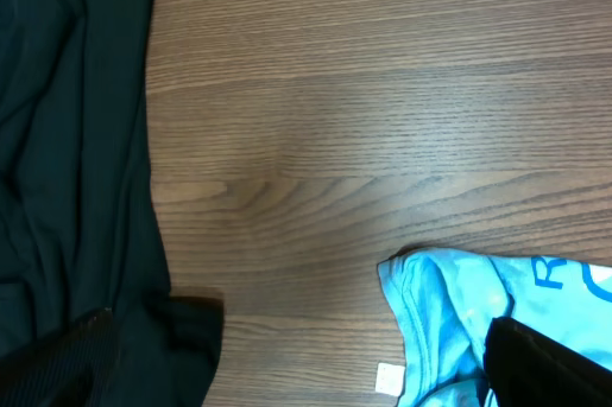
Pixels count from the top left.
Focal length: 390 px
Estimate how much forward motion is left before the fingertips draw level with the black garment at 56,247. (Unit: cm)
22.4
Estimate how much forward motion is left before the fingertips draw level with the blue fabric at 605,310. (Unit: cm)
16.8
how far is the black garment at 56,247 off the gripper centerline, left or right? (Unit: cm) Positive means right.
-22.8
So is the blue fabric left of the fingers, or right of them?
right
